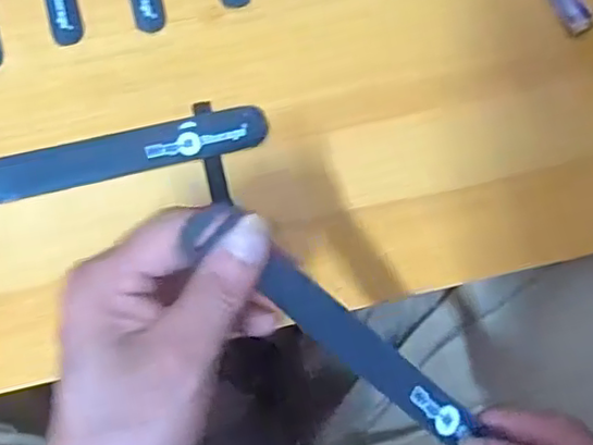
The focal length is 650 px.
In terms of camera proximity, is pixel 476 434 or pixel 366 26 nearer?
pixel 476 434

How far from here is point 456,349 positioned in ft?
1.510

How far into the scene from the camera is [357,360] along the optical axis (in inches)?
11.87

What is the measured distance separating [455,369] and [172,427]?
0.264 meters

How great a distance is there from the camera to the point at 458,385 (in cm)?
45.3

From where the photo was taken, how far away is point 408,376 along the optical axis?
1.026 feet

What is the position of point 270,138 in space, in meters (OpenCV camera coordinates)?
(-0.016, -0.049, 0.375)

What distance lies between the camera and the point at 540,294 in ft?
1.416

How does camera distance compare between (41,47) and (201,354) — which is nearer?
(201,354)

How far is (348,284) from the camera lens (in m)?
0.369

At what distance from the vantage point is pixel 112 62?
370 mm

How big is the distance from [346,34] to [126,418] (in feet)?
0.838

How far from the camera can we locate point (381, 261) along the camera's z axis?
1.227 feet

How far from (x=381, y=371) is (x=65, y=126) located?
0.215 metres

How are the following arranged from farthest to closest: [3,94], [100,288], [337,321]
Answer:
[3,94]
[337,321]
[100,288]

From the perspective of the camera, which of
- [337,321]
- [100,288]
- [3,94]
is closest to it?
[100,288]

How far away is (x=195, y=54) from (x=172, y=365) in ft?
0.668

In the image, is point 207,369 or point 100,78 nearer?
point 207,369

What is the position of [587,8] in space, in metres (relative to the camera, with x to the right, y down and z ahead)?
(0.167, -0.127, 0.399)

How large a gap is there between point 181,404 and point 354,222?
165mm

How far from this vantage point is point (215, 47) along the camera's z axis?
37.9 cm

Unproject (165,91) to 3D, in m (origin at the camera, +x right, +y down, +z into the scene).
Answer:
(-0.077, -0.077, 0.372)
